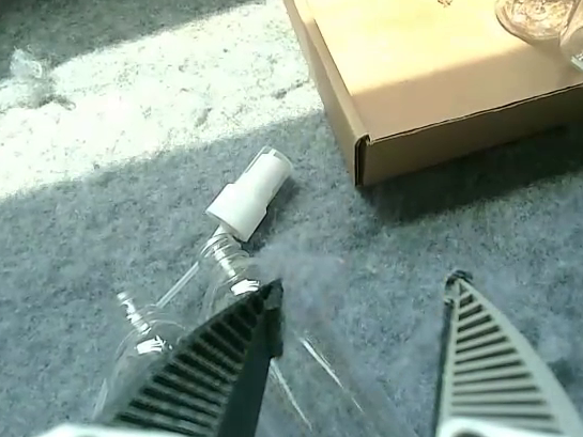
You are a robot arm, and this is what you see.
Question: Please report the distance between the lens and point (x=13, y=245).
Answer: approx. 0.236 m

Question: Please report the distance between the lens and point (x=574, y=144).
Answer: approx. 0.221 m

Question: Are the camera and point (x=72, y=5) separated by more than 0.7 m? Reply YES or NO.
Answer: NO

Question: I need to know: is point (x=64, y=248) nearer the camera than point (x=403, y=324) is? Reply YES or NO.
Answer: NO

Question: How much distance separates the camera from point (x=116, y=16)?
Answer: approx. 0.286 m

